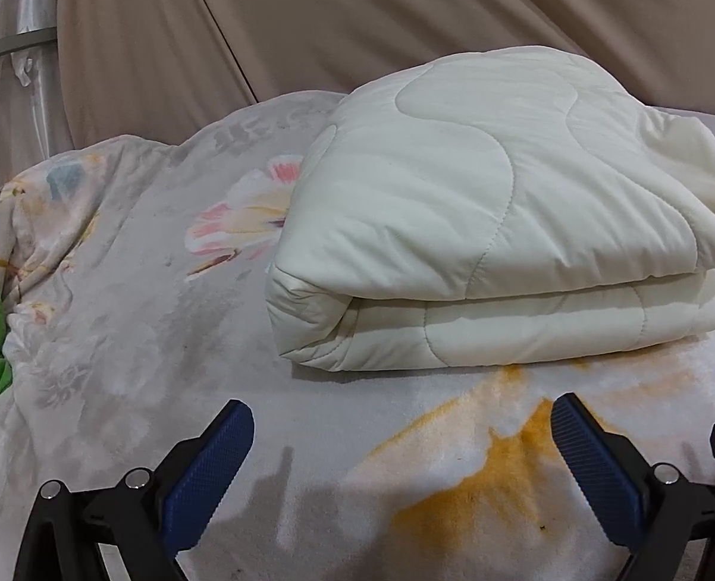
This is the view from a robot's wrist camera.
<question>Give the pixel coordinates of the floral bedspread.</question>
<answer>(x=133, y=322)</answer>
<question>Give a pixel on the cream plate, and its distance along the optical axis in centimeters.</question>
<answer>I can't find the cream plate in this picture.</answer>
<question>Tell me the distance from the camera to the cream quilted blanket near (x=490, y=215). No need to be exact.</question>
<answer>Around 12 centimetres</answer>
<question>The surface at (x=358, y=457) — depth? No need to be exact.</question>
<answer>Around 15 centimetres</answer>
